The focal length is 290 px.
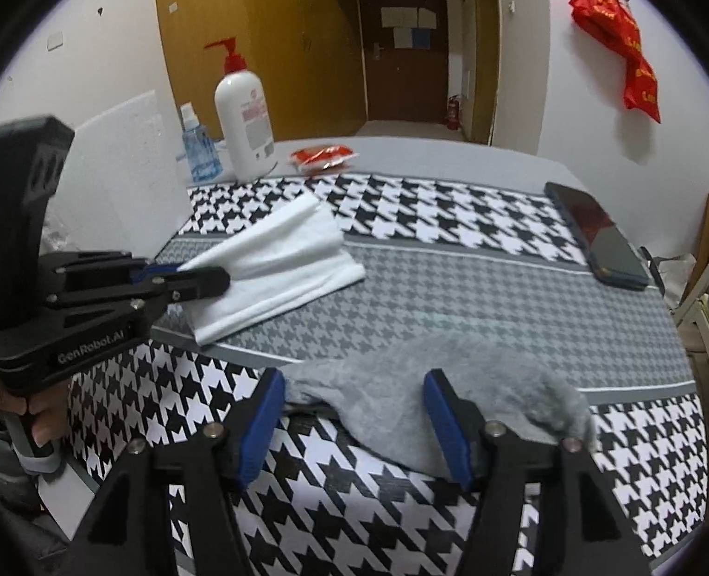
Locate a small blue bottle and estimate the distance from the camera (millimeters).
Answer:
[198, 147], 334 millimeters

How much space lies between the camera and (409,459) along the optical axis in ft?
0.351

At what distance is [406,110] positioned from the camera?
309.8 centimetres

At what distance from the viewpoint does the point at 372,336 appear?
0.159 metres

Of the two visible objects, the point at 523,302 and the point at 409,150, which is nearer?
the point at 523,302

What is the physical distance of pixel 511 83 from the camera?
108.2 cm

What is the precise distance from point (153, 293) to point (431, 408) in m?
0.138

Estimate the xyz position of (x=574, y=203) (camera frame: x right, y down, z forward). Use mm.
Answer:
(245, -98, 236)

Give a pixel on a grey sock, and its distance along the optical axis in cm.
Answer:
(391,401), 12.3 cm

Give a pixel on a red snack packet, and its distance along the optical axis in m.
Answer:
(323,156), 0.307 m

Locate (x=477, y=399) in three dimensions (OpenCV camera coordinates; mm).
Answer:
(59, 53, 120)

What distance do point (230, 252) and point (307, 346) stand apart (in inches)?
2.94

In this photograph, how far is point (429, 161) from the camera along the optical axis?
333 mm

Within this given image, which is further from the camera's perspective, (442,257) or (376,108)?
(376,108)

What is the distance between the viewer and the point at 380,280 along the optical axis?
7.46 inches

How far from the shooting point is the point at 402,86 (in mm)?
2875

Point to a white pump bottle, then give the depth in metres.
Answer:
(244, 119), 0.274 metres

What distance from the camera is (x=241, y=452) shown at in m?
0.065

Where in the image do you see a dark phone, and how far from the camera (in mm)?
(594, 237), 194 mm

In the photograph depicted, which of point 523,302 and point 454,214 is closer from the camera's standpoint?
point 523,302

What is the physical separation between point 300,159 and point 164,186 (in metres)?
0.166

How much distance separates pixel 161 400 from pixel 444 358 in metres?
0.167
